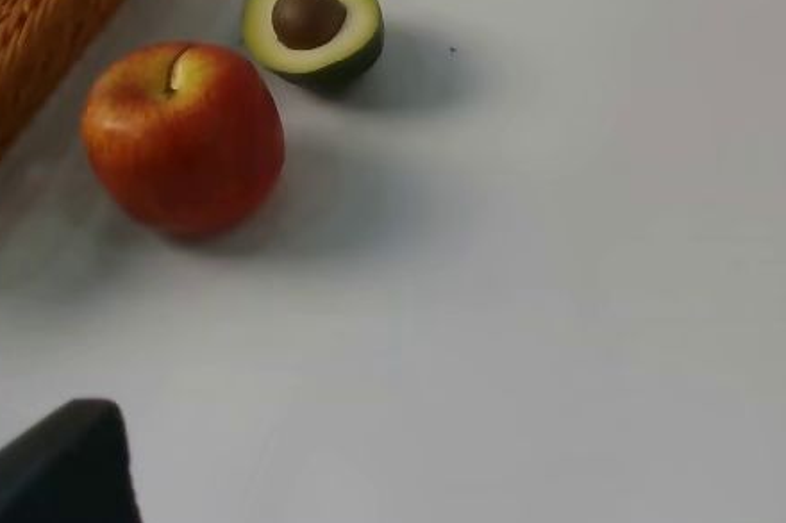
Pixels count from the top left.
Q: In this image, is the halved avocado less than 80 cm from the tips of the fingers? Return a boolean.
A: true
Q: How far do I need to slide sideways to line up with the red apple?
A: left by 13.3 cm
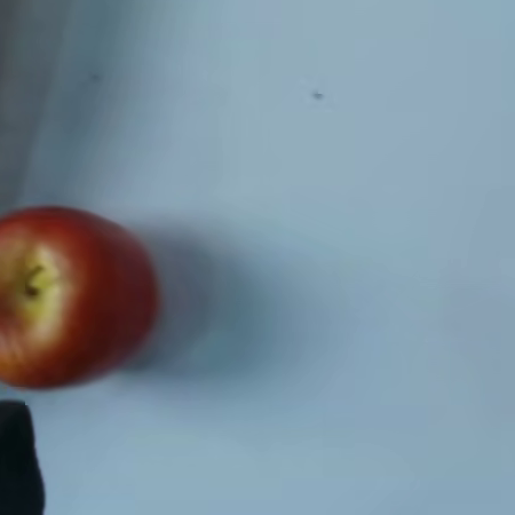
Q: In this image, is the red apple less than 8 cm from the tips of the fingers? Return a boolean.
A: false
